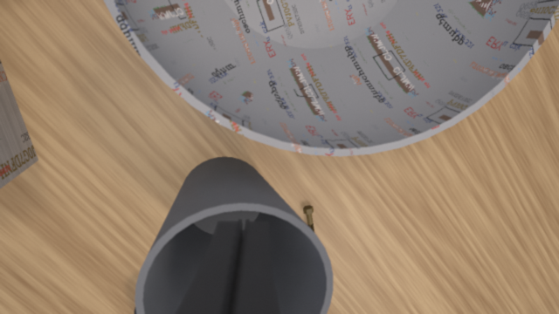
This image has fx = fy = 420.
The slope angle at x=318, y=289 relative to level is 84 deg.
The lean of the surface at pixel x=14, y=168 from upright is 0 deg.
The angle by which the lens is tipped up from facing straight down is 19 deg.
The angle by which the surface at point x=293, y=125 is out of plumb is 21 deg.
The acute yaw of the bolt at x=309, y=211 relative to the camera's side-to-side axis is 80 deg.
